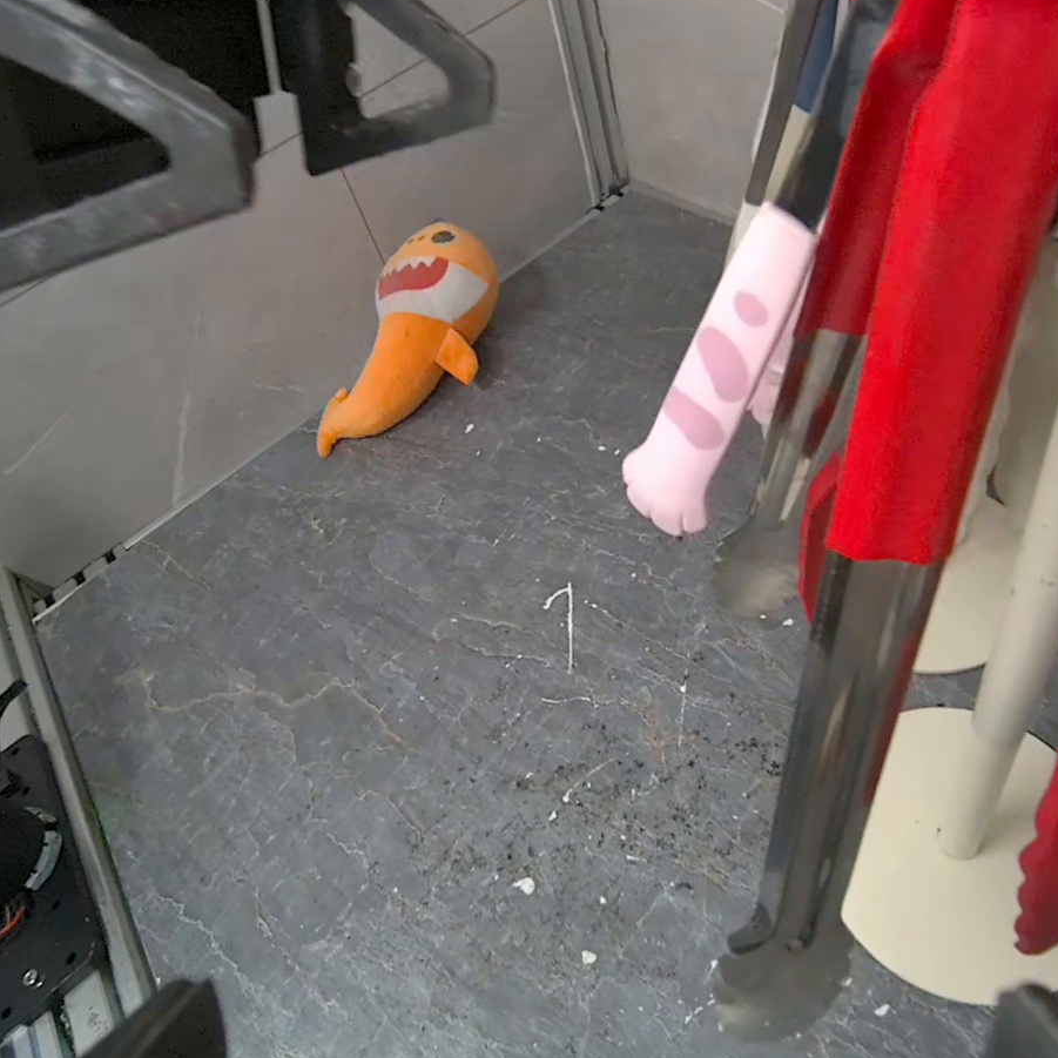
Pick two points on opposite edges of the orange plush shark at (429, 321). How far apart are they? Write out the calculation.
Physical size ≈ 17.8 cm
Edges: (384, 430), (467, 232)
Size in the image = √((467 − 384)² + (430 − 232)²) = 215 px
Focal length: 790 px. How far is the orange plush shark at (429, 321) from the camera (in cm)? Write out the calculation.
Distance from the camera = focal length × physical size / size in the image = 790 × 17.8 / 215 = 65.4 cm
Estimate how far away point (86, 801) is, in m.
0.540
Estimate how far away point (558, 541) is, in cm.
58.0
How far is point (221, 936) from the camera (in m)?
0.461
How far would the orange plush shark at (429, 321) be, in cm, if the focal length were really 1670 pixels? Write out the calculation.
Distance from the camera = focal length × physical size / size in the image = 1670 × 17.8 / 215 = 138.3 cm
